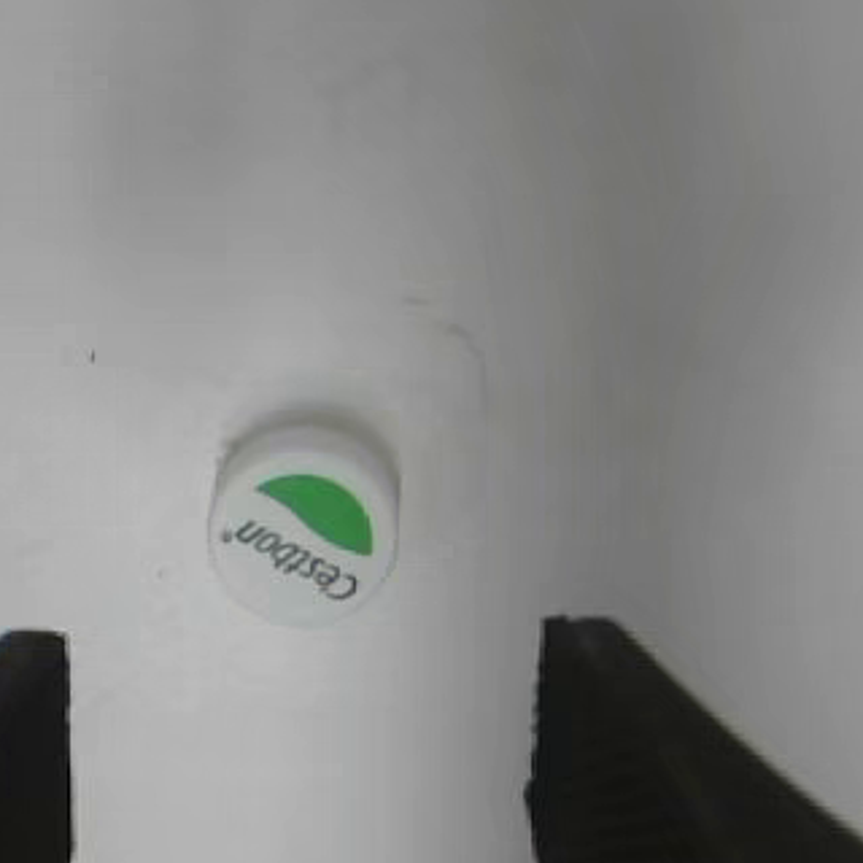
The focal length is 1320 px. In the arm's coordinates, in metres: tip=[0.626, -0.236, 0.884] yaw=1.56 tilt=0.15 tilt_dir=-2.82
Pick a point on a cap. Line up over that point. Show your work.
Cap: pixel (306, 529)
Going straight down, the gripper lands at: (323, 462)
Offset right in the picture ≈ -0.003 m
Offset up in the picture ≈ -0.011 m
Picture right, in the arm's axes = (cos(yaw), sin(yaw)) = (cos(1.56), sin(1.56)) = (0.011, 1.000)
Picture up, in the arm's axes = (-sin(yaw), cos(yaw)) = (-1.000, 0.011)
Move = offset right × picture right + offset up × picture up = -0.003 × (0.011, 1.000) + (-0.011) × (-1.000, 0.011) = (0.011, -0.003) m
New position = tip + move = (0.626, -0.236) + (0.011, -0.003) = (0.637, -0.239) m
Length of the move = √(0.011² + (-0.003)²) = 0.011 m
Lined up to begin with (within 0.02 m)? 0.011 < 0.02, so yes
